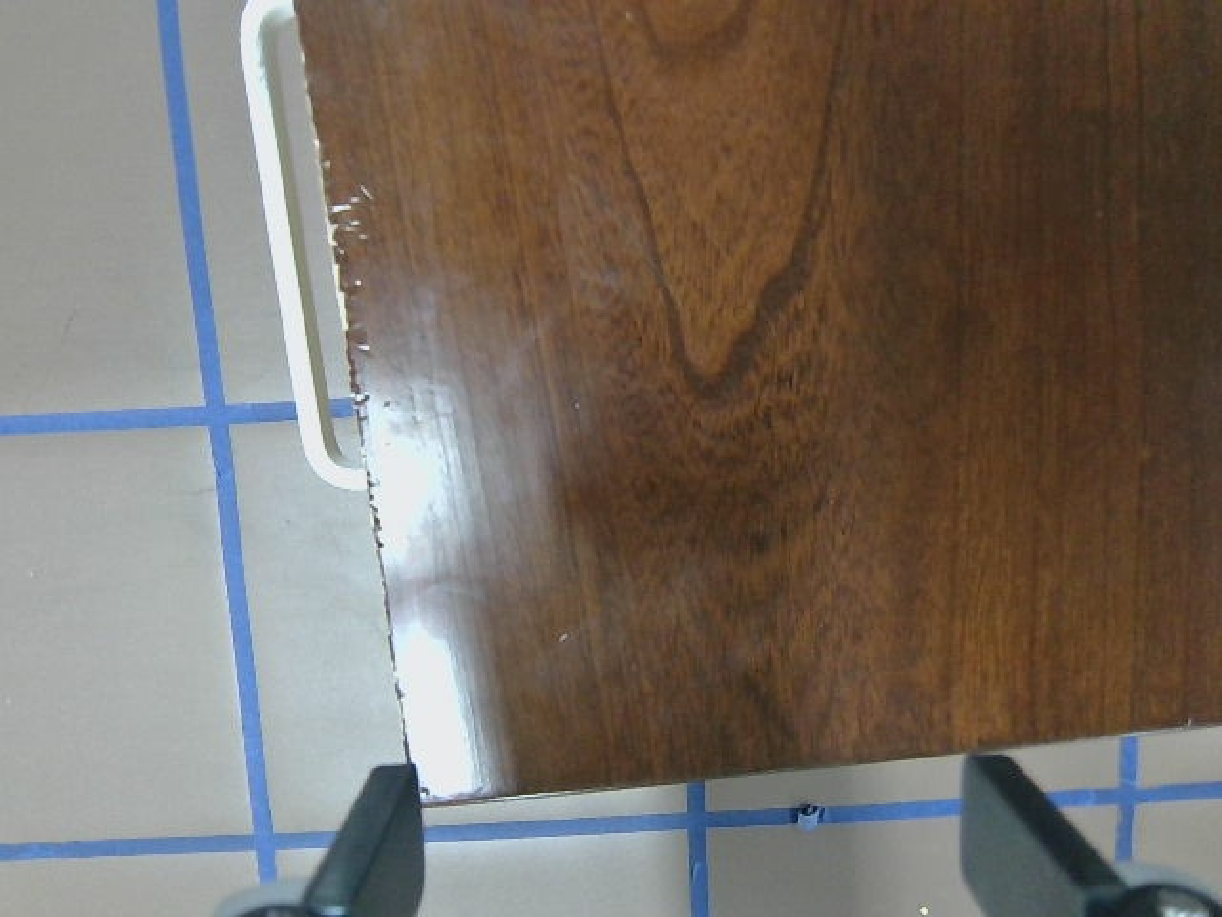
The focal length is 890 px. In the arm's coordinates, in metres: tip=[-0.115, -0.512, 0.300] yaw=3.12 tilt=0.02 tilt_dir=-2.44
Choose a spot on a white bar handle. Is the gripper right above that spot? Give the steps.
White bar handle: at (312, 428)
Spot straight below the gripper: (656, 621)
Offset right in the picture ≈ -0.117 m
Offset up in the picture ≈ 0.055 m
Picture right, in the arm's axes = (cos(yaw), sin(yaw)) = (cos(3.12), sin(3.12)) = (-1.000, 0.022)
Picture up, in the arm's axes = (-sin(yaw), cos(yaw)) = (-0.022, -1.000)
Move = offset right * picture right + offset up * picture up = -0.117 * (-1.000, 0.022) + 0.055 * (-0.022, -1.000) = (0.116, -0.058) m
New position = tip + move = (-0.115, -0.512) + (0.116, -0.058) = (0.001, -0.570) m
Distance to move = sqrt(0.116^2 + (-0.058)^2) = 0.130 m
Lined up (within 0.02 m)? 0.130 >= 0.02, so no
